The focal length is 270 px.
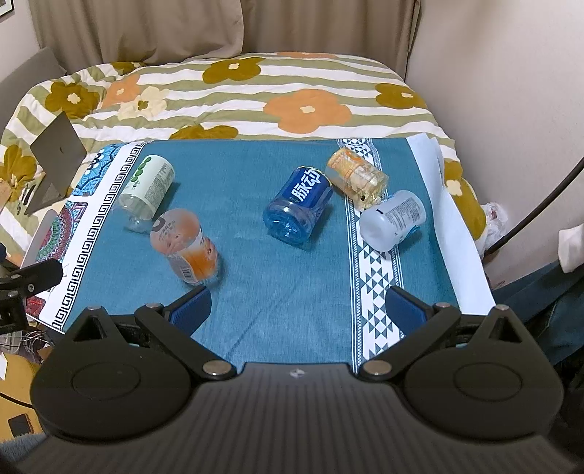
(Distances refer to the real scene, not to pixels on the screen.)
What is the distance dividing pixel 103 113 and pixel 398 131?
3.956 feet

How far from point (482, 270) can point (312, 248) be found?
22.3cm

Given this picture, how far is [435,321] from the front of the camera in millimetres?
76

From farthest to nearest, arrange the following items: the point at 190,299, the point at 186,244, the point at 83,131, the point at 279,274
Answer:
the point at 83,131 > the point at 279,274 > the point at 186,244 > the point at 190,299

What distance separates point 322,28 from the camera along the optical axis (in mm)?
1167

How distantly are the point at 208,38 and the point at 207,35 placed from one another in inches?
0.69

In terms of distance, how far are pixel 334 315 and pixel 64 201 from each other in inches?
33.37

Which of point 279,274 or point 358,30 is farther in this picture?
point 358,30

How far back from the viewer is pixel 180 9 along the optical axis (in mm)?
963

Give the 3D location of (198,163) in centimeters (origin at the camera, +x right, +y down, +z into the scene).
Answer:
(-17.2, -11.1, 45.1)

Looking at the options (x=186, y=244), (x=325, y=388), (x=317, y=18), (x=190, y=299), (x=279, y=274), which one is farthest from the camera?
(x=317, y=18)

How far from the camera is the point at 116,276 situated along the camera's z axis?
32.4cm

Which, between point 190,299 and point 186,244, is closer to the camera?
point 190,299

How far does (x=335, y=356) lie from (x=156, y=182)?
0.336 m

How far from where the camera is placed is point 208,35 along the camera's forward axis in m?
1.113

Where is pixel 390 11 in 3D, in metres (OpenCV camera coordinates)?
(0.504, -1.142, 1.039)

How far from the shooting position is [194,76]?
1.014 meters

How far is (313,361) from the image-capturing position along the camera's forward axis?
27.5 centimetres

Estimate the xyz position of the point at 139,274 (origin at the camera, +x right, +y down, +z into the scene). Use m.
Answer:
(-0.216, 0.065, 0.329)

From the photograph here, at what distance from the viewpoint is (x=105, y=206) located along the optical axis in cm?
39.3

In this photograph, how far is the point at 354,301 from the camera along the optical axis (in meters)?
0.317

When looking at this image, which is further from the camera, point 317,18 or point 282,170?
point 317,18

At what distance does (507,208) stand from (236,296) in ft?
2.786
